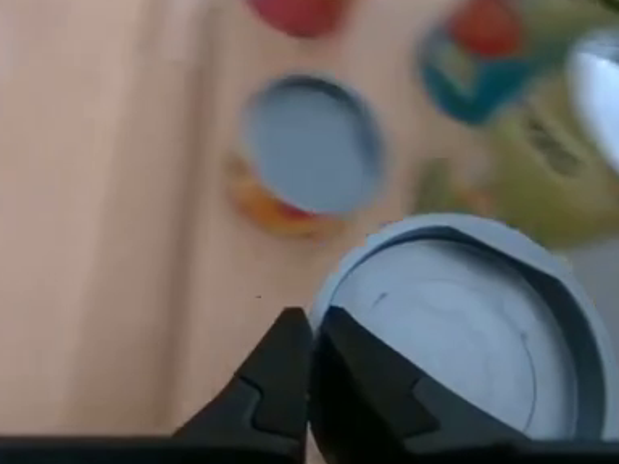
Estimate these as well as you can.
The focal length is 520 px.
the surface at [382, 263]-the surface at [426, 131] closer to camera: the surface at [382, 263]
the surface at [129, 68] depth: 27.7 cm
distance camera to the surface at [563, 418]: 11.7 cm
greater camera distance (the surface at [421, 173], the surface at [597, 401]): the surface at [421, 173]
3D dist the surface at [382, 263] to the surface at [129, 68]: 21.7 cm
real distance the surface at [563, 418] to the surface at [421, 173]: 16.7 cm
line length the surface at [426, 131] to the surface at [597, 401]: 19.1 cm
the surface at [515, 94] distance from lens: 26.6 cm
